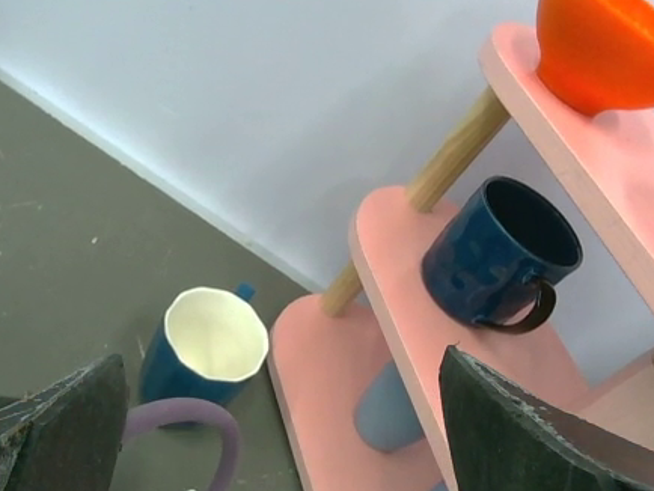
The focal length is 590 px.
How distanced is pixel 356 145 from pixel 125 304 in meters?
0.281

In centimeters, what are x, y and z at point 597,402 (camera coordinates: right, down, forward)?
(15.9, 9.3, 34.8)

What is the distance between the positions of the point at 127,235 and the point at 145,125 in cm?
14.6

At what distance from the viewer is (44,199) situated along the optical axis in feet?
1.914

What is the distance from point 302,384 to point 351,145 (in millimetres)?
250

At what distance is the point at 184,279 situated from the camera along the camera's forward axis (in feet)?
1.992

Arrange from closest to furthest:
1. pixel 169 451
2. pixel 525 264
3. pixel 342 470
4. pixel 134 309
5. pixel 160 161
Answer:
pixel 525 264, pixel 169 451, pixel 342 470, pixel 134 309, pixel 160 161

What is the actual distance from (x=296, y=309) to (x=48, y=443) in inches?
20.54

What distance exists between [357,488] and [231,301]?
8.02 inches

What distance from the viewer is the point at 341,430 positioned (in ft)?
1.779

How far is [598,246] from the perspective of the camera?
60.8 centimetres

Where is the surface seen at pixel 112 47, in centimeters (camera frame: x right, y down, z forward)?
(-23.3, -21.4, 64.1)

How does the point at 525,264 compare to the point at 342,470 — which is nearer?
the point at 525,264

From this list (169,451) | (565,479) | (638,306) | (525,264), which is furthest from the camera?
(638,306)

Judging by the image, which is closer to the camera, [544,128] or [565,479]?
[565,479]

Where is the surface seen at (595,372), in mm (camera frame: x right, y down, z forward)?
(311, 148, 687)

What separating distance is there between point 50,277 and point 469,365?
488 mm

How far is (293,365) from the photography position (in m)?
0.567

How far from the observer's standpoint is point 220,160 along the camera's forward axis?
2.213 ft

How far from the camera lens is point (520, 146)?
0.582 metres

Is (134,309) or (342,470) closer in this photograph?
(342,470)

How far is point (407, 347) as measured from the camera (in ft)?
1.345

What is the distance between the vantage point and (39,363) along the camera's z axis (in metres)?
0.470
